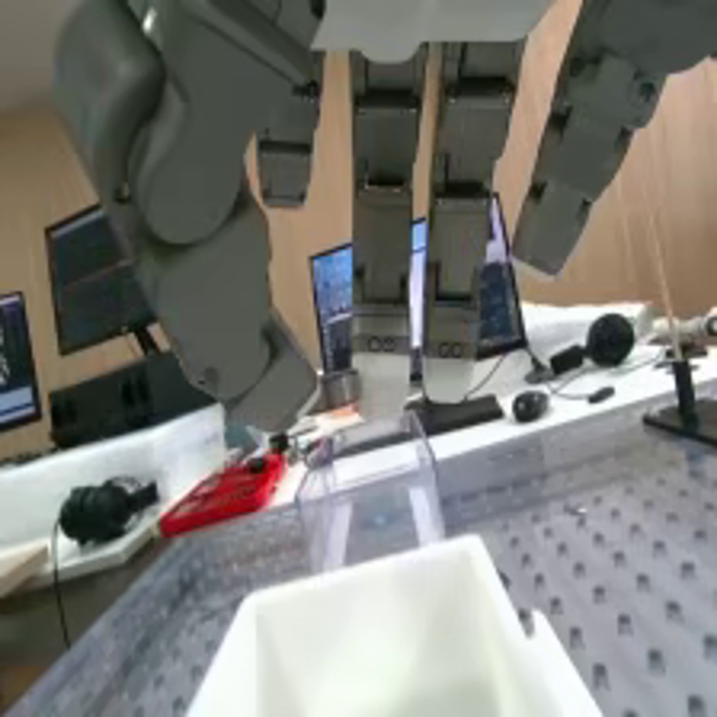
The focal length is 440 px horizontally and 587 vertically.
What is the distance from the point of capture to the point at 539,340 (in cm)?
118.8

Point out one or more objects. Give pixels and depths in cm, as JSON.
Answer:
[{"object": "dark upright monitor", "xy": [97, 276], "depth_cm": 130.8}, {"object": "lit monitor", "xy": [334, 302], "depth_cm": 120.2}]

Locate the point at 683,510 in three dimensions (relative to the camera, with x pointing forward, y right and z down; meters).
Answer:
(0.289, 0.213, 0.077)

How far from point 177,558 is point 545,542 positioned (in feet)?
1.206

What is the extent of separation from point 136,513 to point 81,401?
390 mm

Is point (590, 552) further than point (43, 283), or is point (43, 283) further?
point (43, 283)

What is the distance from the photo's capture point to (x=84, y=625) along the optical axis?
0.574m

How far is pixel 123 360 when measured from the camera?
273.6 centimetres

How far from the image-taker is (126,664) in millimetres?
302

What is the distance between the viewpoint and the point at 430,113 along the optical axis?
2816 millimetres

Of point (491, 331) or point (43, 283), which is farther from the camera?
point (43, 283)

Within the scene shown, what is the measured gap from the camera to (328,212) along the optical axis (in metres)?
2.804

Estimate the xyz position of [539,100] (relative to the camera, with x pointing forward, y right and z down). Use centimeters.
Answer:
(254.9, 103.0, -113.0)

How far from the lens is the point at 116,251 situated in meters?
1.285

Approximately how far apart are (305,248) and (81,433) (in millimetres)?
1818

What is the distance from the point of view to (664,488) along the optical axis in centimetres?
32.2

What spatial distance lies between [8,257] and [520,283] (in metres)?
3.173
